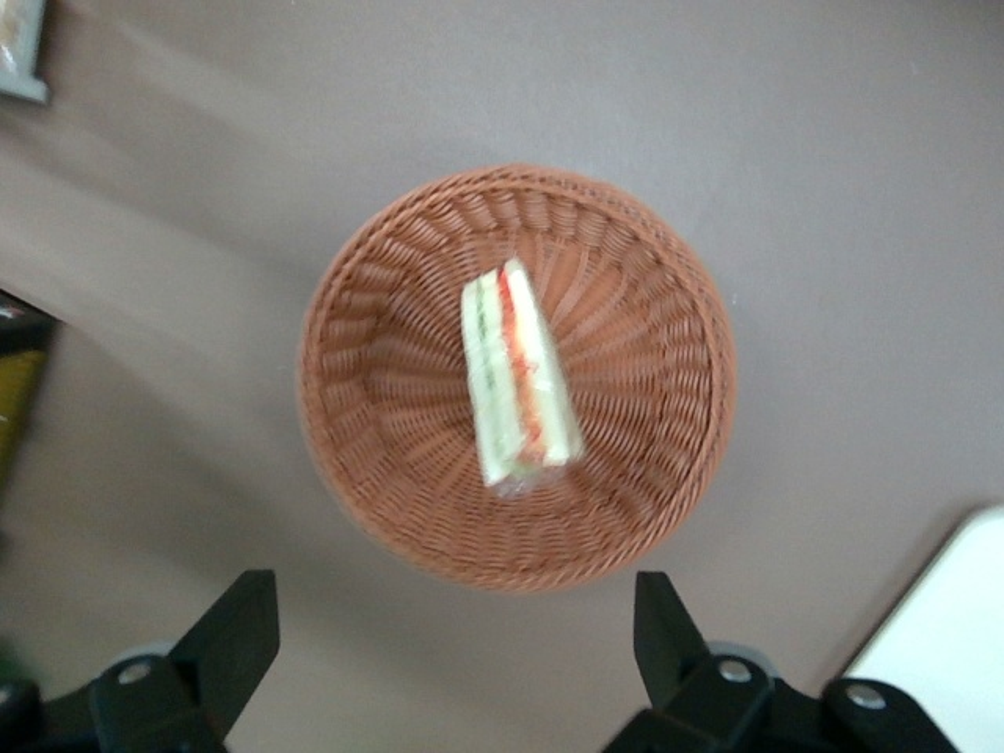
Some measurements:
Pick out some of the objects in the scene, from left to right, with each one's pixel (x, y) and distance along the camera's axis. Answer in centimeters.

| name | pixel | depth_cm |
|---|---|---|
| black and yellow package | [25, 331] | 44.4 |
| wrapped sandwich | [527, 430] | 34.4 |
| brown wicker basket | [642, 330] | 43.3 |
| white rectangular object | [943, 645] | 49.2 |

